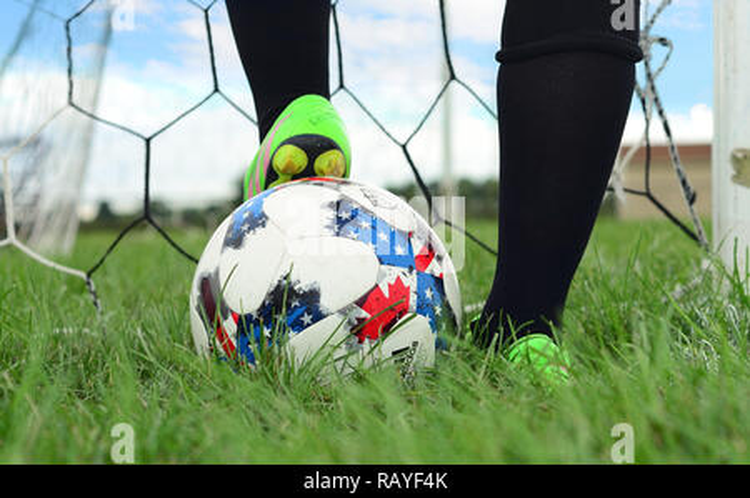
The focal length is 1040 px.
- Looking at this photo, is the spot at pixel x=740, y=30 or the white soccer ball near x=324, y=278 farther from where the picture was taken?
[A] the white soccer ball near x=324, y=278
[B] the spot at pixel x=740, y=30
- [B]
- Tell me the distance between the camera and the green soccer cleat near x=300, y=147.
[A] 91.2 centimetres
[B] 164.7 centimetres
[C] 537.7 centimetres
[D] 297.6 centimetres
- [A]
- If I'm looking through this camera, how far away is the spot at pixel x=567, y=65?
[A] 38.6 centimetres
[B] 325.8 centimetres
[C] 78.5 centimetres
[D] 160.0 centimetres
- [C]
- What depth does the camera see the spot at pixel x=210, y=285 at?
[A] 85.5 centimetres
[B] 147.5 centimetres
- [A]
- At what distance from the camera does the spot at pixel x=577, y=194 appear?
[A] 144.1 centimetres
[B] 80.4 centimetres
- [B]
